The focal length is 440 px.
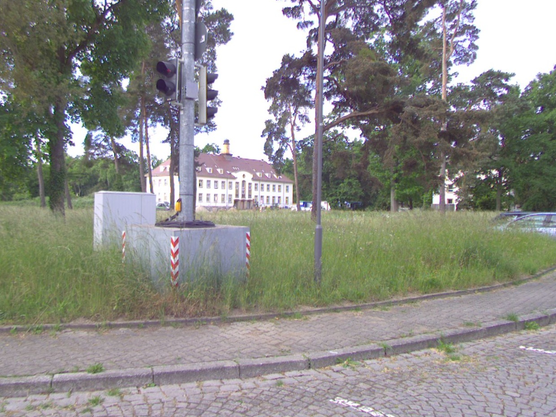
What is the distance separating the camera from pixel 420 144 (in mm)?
20388

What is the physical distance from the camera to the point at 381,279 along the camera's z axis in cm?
766

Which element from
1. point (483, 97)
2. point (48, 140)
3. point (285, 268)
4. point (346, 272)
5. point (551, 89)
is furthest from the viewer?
point (551, 89)

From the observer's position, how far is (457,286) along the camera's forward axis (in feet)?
26.8

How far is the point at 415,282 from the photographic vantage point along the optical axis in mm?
7831

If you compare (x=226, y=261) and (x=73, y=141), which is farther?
(x=73, y=141)

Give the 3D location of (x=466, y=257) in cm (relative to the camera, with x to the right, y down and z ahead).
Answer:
(371, 94, 953)

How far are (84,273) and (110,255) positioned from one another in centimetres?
43

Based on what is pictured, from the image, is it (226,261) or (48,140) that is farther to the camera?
(48,140)

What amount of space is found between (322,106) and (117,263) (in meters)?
3.76

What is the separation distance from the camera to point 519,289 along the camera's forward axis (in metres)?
8.82

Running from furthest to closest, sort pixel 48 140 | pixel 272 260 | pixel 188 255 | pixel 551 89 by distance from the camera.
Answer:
1. pixel 551 89
2. pixel 48 140
3. pixel 272 260
4. pixel 188 255

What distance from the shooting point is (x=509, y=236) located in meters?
11.6

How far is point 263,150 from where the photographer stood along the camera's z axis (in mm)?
71491

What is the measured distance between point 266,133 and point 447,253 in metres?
63.5

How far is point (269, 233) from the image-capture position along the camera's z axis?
929 centimetres

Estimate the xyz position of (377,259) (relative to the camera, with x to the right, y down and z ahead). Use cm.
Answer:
(166, 83, 789)

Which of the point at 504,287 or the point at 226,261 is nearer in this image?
the point at 226,261

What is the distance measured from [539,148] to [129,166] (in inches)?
2659

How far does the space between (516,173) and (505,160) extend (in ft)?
10.9

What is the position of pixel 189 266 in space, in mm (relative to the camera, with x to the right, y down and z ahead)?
(-1155, 727, 5692)

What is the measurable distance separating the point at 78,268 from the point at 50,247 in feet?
4.01

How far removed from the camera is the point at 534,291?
8.60 metres
